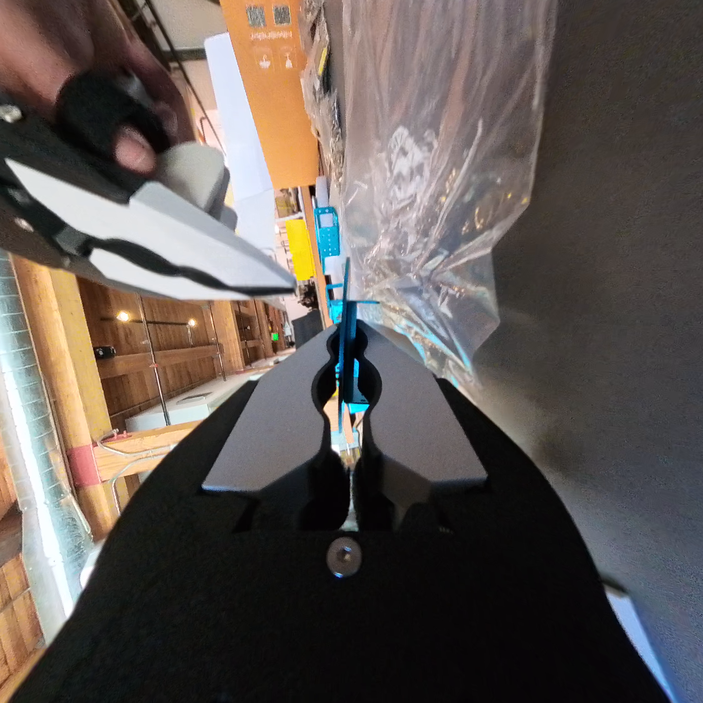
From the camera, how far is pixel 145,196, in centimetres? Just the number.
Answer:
10.7
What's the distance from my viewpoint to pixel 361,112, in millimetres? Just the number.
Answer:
193
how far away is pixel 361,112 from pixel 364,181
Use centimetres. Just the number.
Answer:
4.0
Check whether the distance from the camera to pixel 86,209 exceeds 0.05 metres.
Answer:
yes
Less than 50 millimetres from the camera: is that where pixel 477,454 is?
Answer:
no
